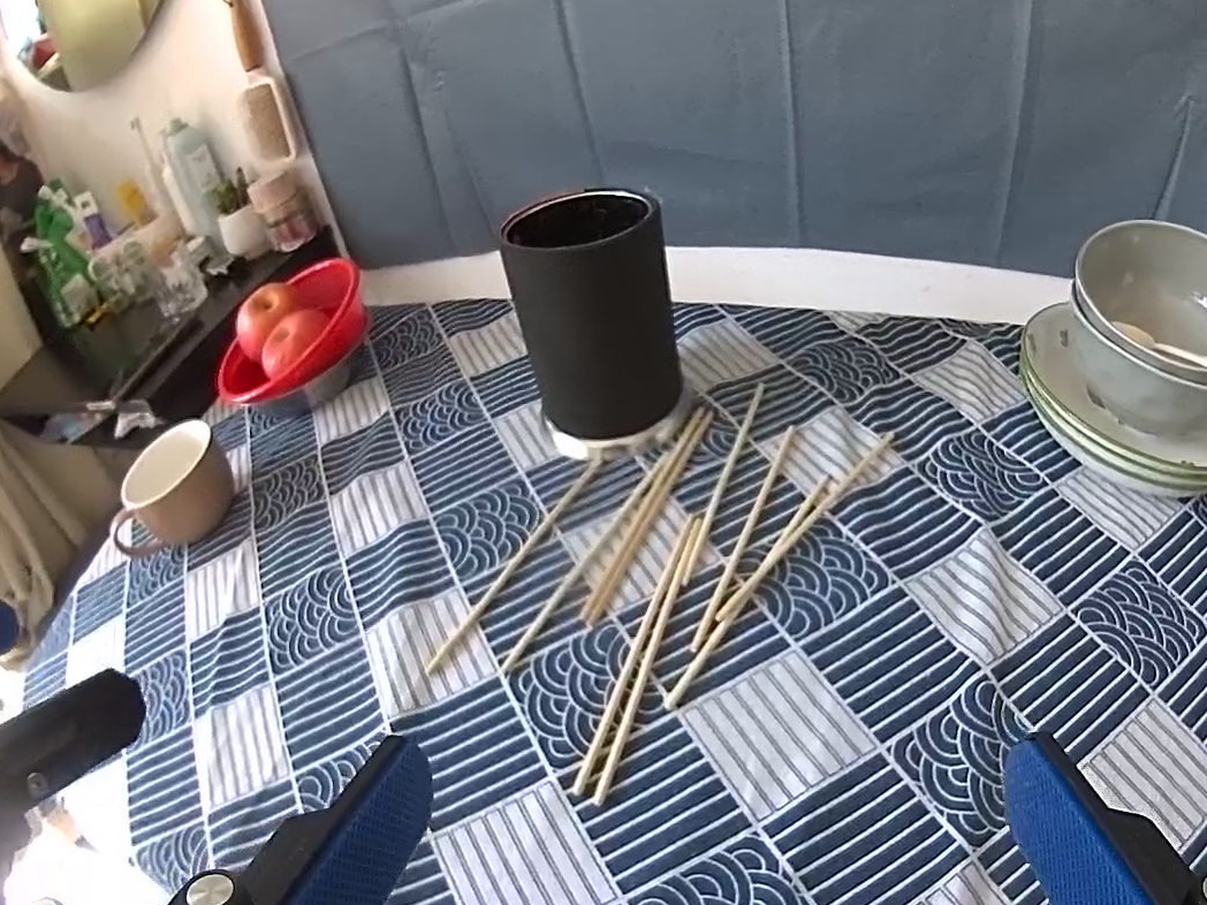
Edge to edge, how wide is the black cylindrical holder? About 10.0 cm.
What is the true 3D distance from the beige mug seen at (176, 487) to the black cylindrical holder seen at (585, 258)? Estimated: 36.9 cm.
